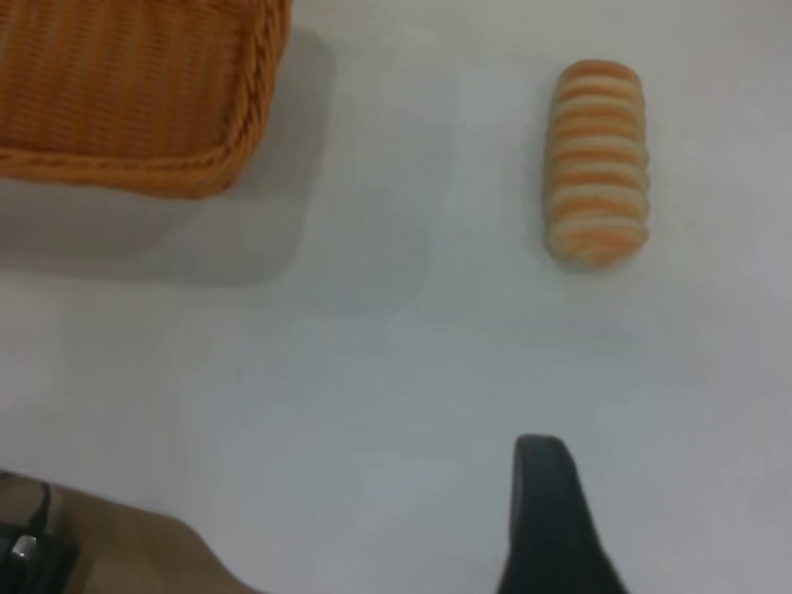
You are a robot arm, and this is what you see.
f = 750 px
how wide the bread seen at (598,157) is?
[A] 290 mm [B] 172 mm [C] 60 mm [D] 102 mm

C

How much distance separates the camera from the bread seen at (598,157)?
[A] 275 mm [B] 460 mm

B

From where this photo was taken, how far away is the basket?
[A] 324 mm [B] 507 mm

B

